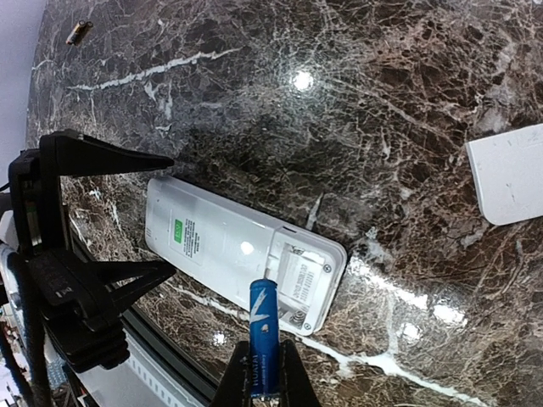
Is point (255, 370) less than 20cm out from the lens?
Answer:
yep
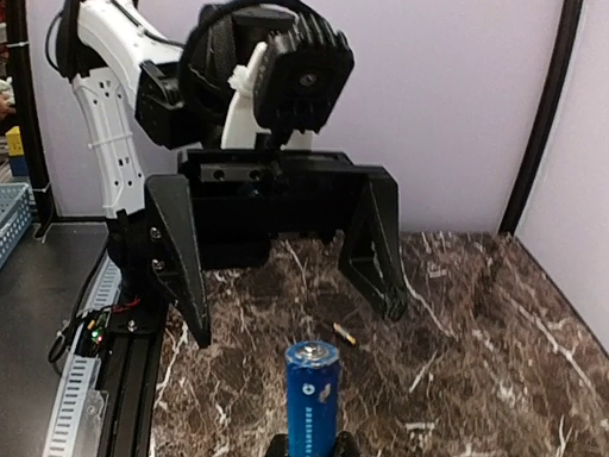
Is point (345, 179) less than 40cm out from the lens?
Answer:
yep
